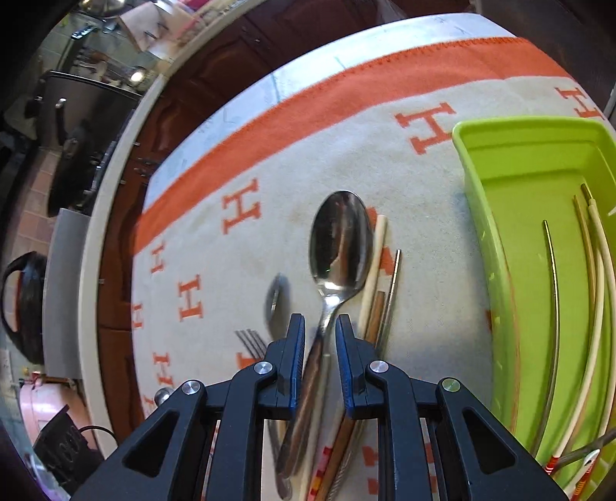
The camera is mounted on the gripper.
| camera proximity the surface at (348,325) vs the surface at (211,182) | surface at (348,325) |
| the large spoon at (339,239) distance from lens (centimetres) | 13.0 |
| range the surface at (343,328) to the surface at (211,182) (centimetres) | 21.1 |
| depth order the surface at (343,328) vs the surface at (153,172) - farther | surface at (153,172) |
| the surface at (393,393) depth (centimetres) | 6.4 |
